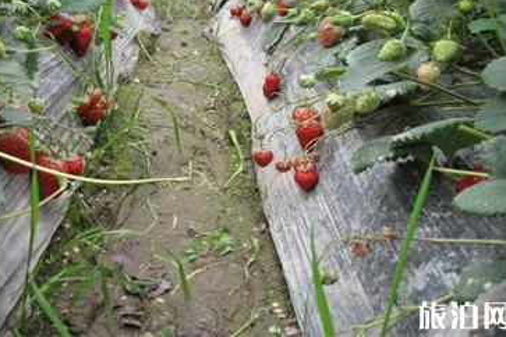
Q1. Estimate the distance from the camera to the unripe green strawberry at (379,22).
A1. About 109.1 centimeters.

Q2. Along the viewing direction, how far away is the spot at (204,259)?
A2. Depth: 116.7 centimeters.

Q3. If I'm looking through this camera, how far away is the spot at (130,171)?
A3. Maybe 135.9 centimeters.

